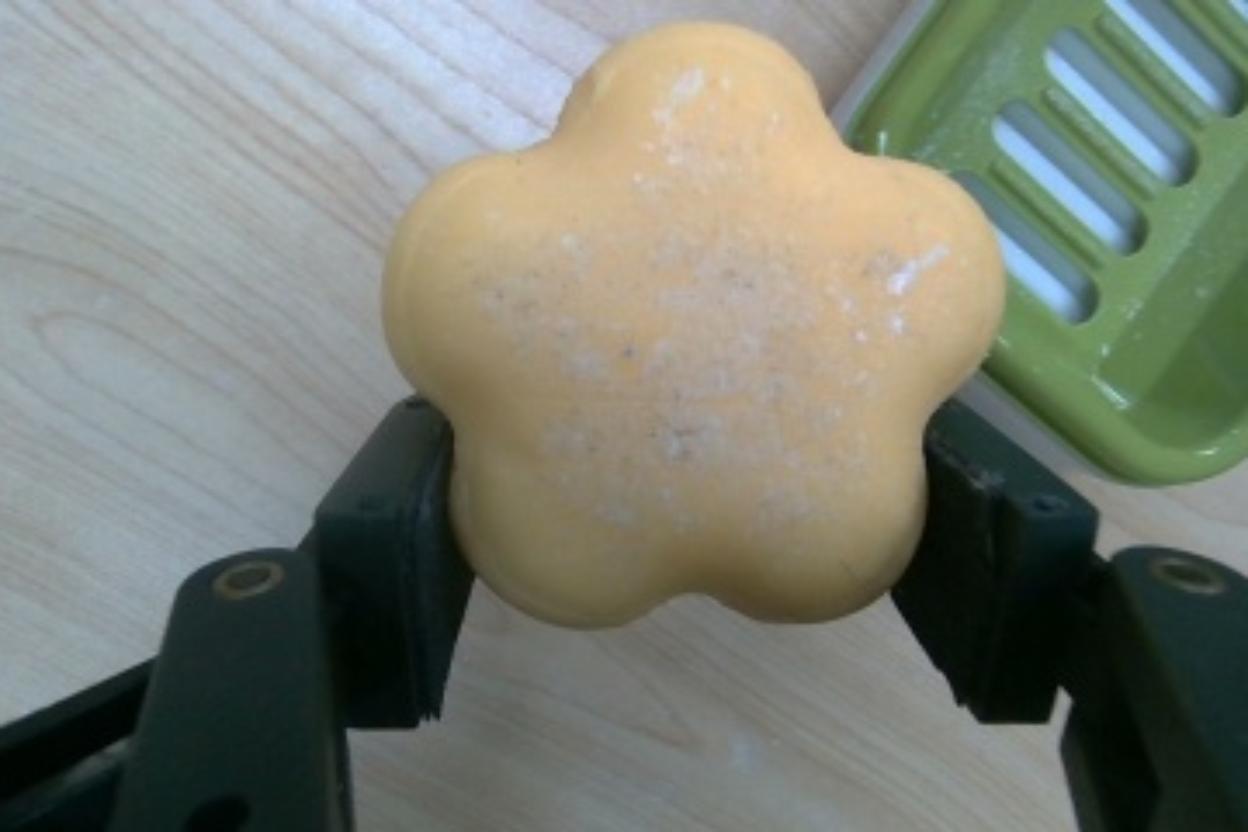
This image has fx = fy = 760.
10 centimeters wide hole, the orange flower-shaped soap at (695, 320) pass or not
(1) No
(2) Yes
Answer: (2)
